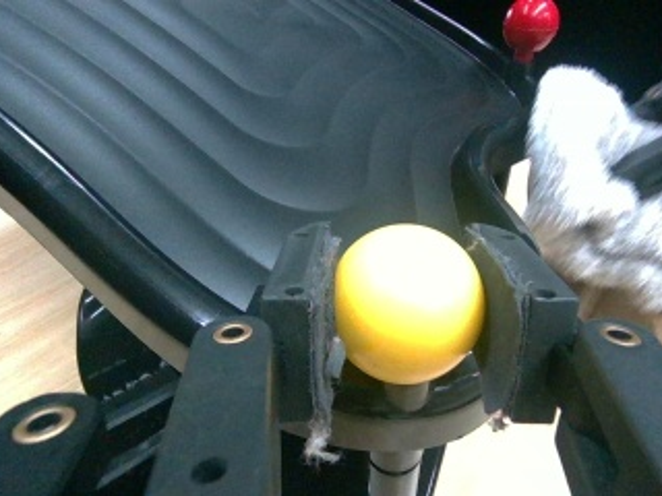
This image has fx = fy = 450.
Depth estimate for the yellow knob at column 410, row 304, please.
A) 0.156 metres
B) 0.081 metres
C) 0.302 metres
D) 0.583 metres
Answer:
B) 0.081 metres
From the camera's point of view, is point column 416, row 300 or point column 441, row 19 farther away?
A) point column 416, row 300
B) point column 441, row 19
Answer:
B) point column 441, row 19
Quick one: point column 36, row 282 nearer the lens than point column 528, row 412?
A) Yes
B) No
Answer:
B) No
